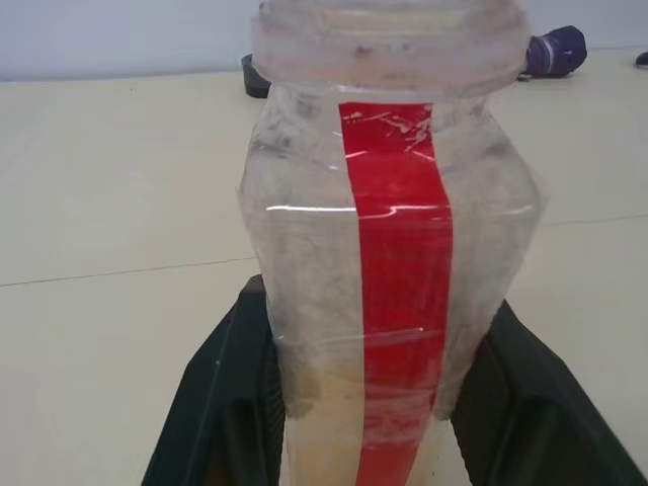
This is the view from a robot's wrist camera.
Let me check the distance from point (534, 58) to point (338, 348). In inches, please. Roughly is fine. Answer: 20 inches
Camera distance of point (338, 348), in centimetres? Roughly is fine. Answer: 6 centimetres
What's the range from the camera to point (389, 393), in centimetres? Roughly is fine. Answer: 6 centimetres
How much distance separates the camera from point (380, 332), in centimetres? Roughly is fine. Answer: 6 centimetres
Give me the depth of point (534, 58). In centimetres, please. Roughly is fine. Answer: 44 centimetres
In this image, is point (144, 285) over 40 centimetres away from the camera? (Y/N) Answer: N
